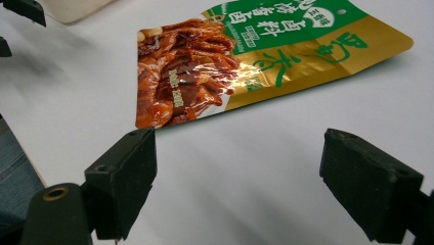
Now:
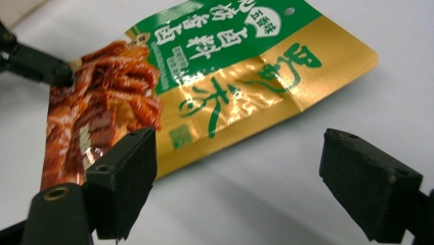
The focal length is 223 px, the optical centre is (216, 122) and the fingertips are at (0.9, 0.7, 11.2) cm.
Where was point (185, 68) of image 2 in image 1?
[257, 40]
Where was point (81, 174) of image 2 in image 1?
[170, 101]
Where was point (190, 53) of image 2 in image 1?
[260, 31]
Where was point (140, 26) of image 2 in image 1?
[215, 9]
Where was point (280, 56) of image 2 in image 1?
[333, 40]
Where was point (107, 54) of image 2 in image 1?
[188, 26]
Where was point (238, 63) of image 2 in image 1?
[299, 43]
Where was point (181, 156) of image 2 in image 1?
[255, 96]
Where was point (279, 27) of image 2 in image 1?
[333, 21]
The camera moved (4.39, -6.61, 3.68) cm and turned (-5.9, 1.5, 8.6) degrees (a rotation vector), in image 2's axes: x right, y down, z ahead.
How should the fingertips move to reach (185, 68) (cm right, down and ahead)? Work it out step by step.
Match in image 1: (257, 40)
Lens distortion: small
With the camera's turn undone = (257, 40) rotated by (5.9, -1.5, -8.6) degrees = (238, 8)
Parallax in y = 8 − 68 = -60 px
Pixels from centre = 8 − 122 = -114 px
Depth = (focal length × move down − pixels from centre × move ahead) / parallax = (223 × (-6.61) − (-114) × 3.68) / (-60) = (-1474.03 − (-419.52)) / (-60) = -1054.51 / (-60) = 17.6 cm
Right of the camera = (x − centre x) × depth / focal length = (185 − 216) × 17.6 / 223 = -2.4 cm
Down from the camera = (y − centre y) × depth / focal length = (68 − 122) × 17.6 / 223 = -4.3 cm
Offset = (right, down, depth) − fingertips = (-2.4, -4.3, 17.6) − (0.9, 0.7, 11.2) = (-3.3, -5.0, 6.4) cm
Is that point where the fingertips would close? no
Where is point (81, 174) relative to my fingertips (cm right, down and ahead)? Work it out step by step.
Match in image 1: (170, 101)
Lens distortion: small
With the camera's turn undone = (170, 101) rotated by (5.9, -1.5, -8.6) degrees = (159, 85)
Parallax in y = 85 − 174 = -89 px
Pixels from centre = 85 − 122 = -37 px
Depth = (focal length × move down − pixels from centre × move ahead) / parallax = (223 × (-6.61) − (-37) × 3.68) / (-89) = (-1474.03 − (-136.16)) / (-89) = -1337.87 / (-89) = 15.0 cm
Right of the camera = (x − centre x) × depth / focal length = (81 − 216) × 15.0 / 223 = -9.1 cm
Down from the camera = (y − centre y) × depth / focal length = (174 − 122) × 15.0 / 223 = 3.5 cm
Offset = (right, down, depth) − fingertips = (-9.1, 3.5, 15.0) − (0.9, 0.7, 11.2) = (-10.0, 2.8, 3.8) cm
Is that point where the fingertips would close? no
